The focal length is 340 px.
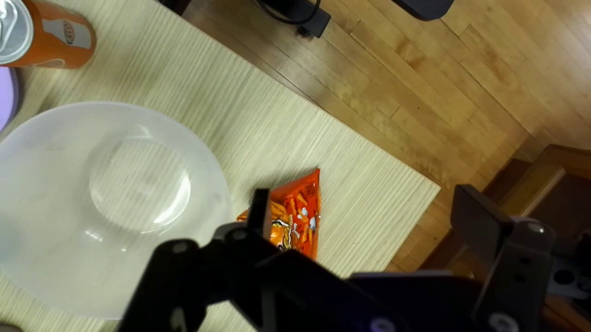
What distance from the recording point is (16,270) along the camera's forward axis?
0.940ft

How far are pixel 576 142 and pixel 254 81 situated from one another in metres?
1.48

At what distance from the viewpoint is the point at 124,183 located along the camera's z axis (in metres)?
0.37

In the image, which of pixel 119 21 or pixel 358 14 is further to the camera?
pixel 358 14

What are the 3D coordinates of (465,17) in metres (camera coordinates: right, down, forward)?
(0.558, -0.486, 1.130)

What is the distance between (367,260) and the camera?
445mm

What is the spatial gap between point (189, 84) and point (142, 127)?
0.07 metres

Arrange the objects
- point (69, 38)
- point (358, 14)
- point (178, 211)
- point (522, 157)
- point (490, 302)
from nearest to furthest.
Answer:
point (490, 302), point (69, 38), point (178, 211), point (358, 14), point (522, 157)

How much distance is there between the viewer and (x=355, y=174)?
0.41m

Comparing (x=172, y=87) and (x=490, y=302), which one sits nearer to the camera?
(x=490, y=302)

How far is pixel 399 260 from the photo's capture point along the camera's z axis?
1339mm

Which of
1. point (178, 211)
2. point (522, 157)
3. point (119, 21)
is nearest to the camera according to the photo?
point (119, 21)

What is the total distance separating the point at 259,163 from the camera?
38.8 centimetres

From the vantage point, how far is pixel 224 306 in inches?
16.80

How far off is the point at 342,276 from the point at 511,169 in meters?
1.10

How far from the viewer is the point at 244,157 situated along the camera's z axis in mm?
384

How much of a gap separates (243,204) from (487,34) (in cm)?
115.0

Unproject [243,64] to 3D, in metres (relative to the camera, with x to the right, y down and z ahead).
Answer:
(-0.059, -0.104, 0.359)

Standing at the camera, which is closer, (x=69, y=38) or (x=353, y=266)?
(x=69, y=38)

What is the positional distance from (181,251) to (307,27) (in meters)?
0.97

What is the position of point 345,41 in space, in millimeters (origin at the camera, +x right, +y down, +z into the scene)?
(151, -388, 1086)

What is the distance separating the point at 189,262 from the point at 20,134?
0.828 ft

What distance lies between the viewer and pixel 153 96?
13.86 inches
